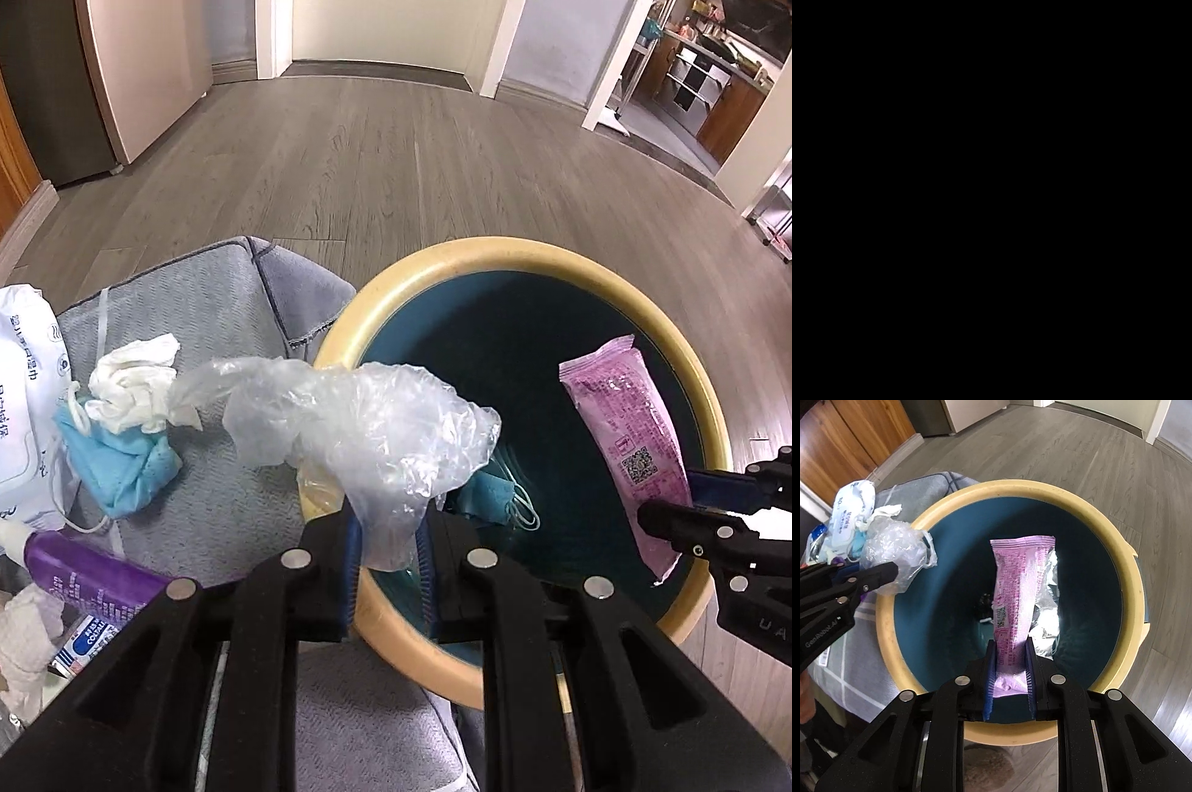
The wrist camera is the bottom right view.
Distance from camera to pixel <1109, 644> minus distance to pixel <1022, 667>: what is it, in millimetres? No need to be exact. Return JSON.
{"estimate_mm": 30}
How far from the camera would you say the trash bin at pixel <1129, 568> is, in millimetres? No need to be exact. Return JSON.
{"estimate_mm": 130}
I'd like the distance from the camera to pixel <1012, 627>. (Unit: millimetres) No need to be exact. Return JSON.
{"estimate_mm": 110}
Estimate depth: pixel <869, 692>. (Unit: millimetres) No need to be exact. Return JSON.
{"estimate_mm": 181}
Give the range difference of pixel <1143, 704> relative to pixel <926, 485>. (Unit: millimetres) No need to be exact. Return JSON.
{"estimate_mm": 45}
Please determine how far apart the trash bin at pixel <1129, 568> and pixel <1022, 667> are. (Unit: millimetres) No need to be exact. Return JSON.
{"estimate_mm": 122}
